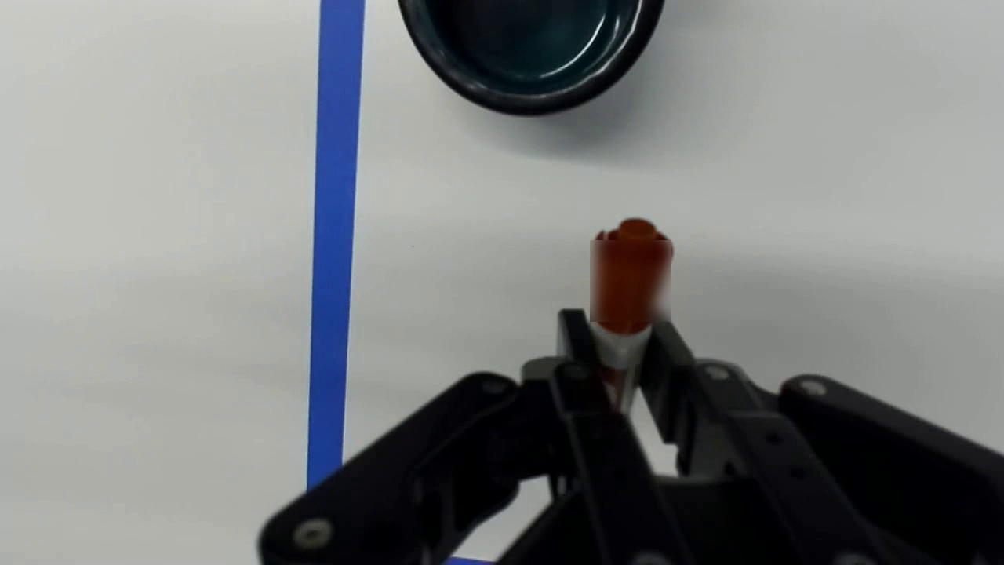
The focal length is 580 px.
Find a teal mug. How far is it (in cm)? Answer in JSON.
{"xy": [528, 56], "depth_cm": 30.4}
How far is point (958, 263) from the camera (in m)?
0.337
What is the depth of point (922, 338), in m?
0.353
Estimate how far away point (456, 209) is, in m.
0.339
